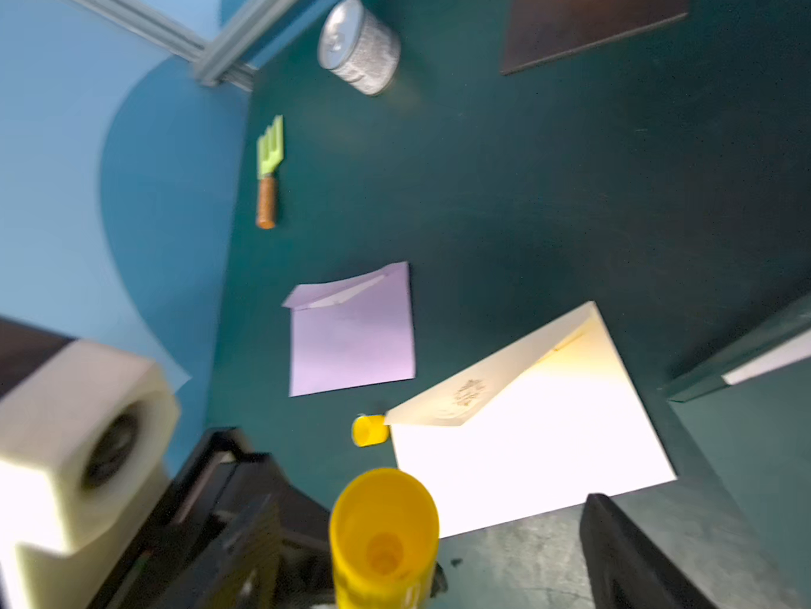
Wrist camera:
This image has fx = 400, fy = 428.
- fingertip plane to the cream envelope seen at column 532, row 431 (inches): 6
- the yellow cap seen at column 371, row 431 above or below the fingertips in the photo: above
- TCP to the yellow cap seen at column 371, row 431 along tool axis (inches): 9
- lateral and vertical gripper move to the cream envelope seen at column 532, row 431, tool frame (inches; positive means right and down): (3, 5)
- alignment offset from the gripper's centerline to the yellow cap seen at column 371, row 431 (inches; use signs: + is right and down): (-2, 8)
